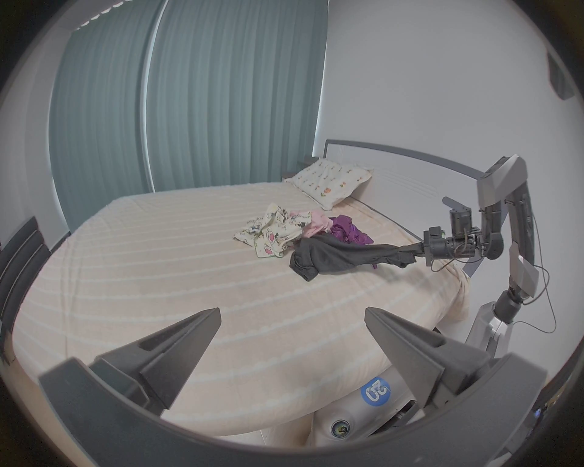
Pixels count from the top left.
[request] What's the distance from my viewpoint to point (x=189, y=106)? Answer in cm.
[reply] 105.6 centimetres
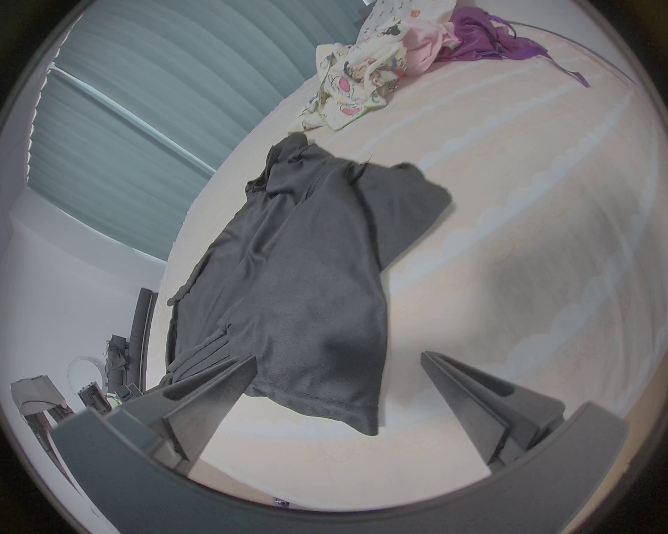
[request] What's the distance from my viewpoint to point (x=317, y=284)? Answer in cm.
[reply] 13.8 centimetres
